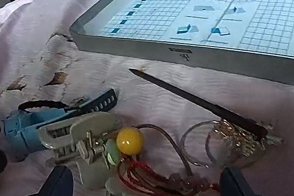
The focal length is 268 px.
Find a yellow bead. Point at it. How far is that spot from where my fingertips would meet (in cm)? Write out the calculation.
Where the fingertips would meet: at (148, 175), depth ≈ 12.9 cm
Yellow bead: at (129, 140), depth ≈ 16.1 cm
Forward = object depth - fingertip depth = 16.1 - 12.9 = 3.2 cm
Right of the fingertips ≈ -1.1 cm
Down from the fingertips ≈ -1.3 cm
Distance = sqrt(forward^2 + right^2 + down^2) = sqrt(3.2^2 + (-1.1)^2 + (-1.3)^2) = 3.6 cm
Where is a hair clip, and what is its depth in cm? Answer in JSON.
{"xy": [85, 147], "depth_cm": 16.6}
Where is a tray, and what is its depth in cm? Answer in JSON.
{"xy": [220, 60], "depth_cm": 21.6}
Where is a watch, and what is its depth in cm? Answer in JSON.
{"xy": [29, 127], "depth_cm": 20.3}
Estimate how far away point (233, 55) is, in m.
0.20
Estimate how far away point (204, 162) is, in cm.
16.9
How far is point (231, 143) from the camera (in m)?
0.17
